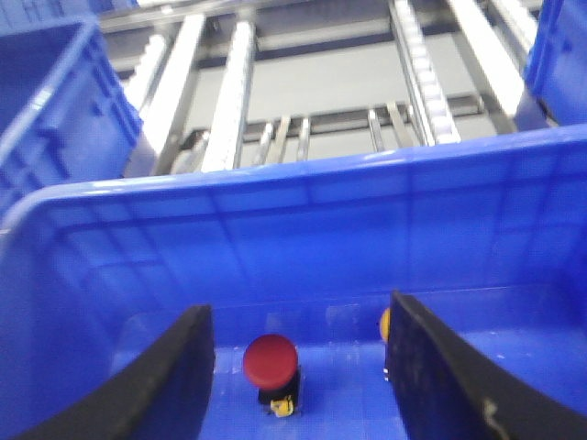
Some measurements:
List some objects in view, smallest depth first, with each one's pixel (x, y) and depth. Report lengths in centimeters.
- blue plastic bin: [490, 233], 33.8 cm
- blue plastic bin: [66, 115], 46.0 cm
- blue plastic bin: [556, 70], 49.5 cm
- metal frame: [187, 36], 82.2 cm

